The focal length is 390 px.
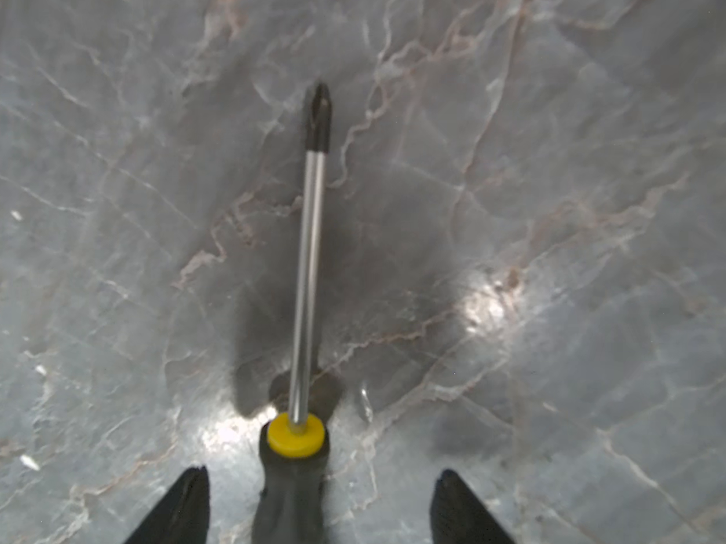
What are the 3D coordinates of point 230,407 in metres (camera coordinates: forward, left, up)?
(0.104, 0.037, -0.035)

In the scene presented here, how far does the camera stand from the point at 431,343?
0.10 metres

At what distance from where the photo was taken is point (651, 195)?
0.287 ft

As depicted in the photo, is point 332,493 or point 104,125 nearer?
point 104,125

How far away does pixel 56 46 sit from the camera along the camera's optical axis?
7.7 centimetres

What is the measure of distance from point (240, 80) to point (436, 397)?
8.5cm

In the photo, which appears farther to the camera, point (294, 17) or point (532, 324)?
point (532, 324)

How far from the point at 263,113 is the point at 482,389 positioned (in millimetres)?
81

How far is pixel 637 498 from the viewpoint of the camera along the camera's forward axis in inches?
4.38

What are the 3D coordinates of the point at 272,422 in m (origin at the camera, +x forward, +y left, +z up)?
(0.097, 0.024, -0.036)

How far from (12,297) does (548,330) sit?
0.449ft

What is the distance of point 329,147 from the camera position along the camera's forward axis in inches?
3.31

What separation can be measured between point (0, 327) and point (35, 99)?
5.9 cm

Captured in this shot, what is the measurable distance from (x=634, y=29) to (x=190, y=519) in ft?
0.41

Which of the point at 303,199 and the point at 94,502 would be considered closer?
the point at 303,199

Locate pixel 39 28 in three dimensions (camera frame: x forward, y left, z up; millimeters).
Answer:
(76, 70, 49)

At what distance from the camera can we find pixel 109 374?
101 mm

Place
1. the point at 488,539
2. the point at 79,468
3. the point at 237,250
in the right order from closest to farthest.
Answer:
the point at 488,539, the point at 237,250, the point at 79,468

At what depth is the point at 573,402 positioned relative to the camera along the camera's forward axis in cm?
10.3

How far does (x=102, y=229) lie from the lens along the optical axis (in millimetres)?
89

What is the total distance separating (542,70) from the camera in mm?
80

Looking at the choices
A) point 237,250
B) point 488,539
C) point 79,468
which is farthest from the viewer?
point 79,468
